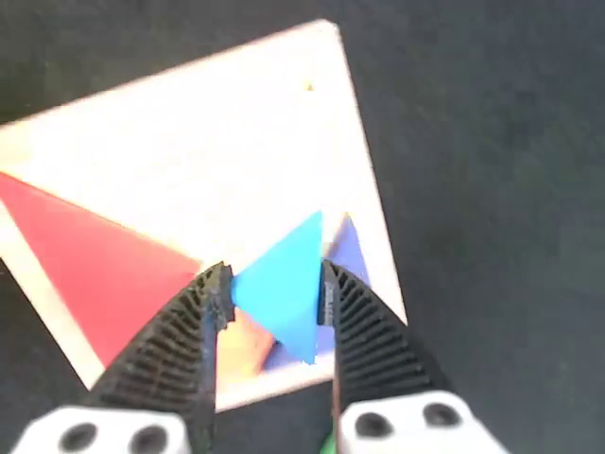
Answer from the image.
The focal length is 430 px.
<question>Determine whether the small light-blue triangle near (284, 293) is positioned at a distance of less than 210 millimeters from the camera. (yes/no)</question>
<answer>Yes</answer>
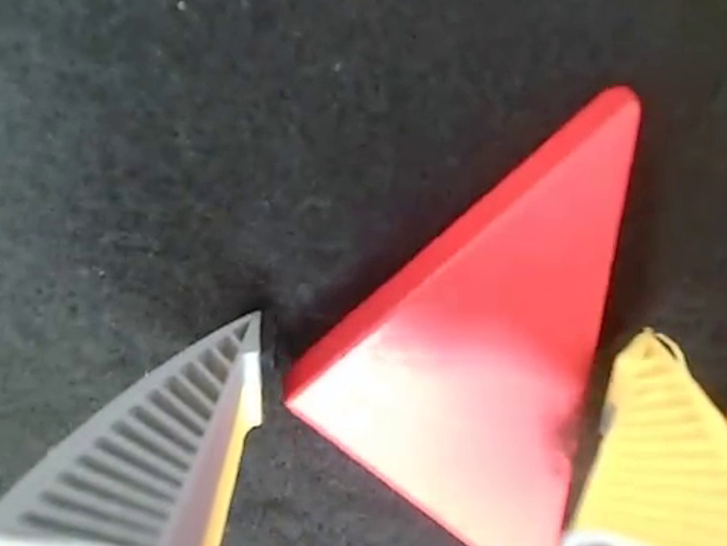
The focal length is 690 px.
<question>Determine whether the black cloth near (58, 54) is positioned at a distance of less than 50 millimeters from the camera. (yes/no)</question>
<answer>No</answer>
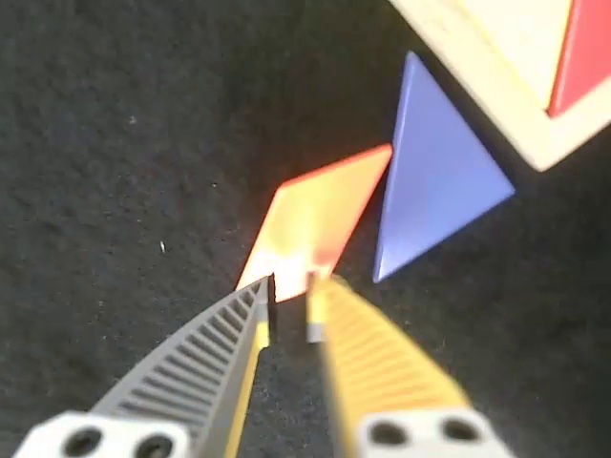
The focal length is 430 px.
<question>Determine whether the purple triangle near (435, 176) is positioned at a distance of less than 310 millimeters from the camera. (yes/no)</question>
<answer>Yes</answer>
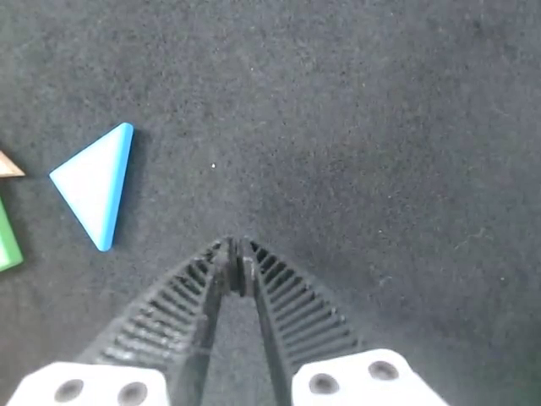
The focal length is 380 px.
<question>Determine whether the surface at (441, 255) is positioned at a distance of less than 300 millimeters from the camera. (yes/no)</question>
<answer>Yes</answer>
